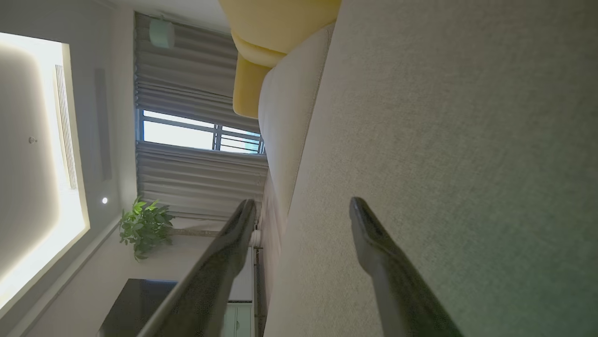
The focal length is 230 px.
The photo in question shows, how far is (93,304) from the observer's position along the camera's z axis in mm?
2377

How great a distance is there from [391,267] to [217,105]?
3.833m

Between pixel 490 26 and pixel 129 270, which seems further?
pixel 129 270

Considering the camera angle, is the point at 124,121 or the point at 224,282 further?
the point at 124,121

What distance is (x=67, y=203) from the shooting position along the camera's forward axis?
2.790m

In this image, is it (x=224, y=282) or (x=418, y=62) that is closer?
(x=224, y=282)

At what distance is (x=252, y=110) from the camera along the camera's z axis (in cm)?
274.9

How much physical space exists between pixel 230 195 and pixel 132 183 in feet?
5.015

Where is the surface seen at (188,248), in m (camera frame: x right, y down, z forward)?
(-1.685, 0.931, 3.479)

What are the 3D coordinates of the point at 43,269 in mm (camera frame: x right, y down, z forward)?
(-2692, 867, 2271)

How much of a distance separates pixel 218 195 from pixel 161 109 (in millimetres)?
1586

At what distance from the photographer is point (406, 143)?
156 millimetres

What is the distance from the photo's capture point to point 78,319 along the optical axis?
2192 millimetres

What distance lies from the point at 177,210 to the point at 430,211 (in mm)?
4504

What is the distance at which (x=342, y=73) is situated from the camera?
27.9cm

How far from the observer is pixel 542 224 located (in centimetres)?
8.6

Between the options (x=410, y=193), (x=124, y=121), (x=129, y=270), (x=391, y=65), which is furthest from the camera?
(x=124, y=121)

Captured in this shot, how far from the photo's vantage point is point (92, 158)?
2.917 m

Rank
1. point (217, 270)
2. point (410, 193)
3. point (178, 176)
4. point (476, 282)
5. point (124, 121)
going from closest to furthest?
point (217, 270) → point (476, 282) → point (410, 193) → point (124, 121) → point (178, 176)

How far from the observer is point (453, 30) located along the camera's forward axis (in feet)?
0.432

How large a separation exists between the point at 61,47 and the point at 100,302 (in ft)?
8.759

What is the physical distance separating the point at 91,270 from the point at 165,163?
5.737ft

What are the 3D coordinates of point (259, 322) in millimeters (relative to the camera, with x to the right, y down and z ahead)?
(-466, 1570, 2642)
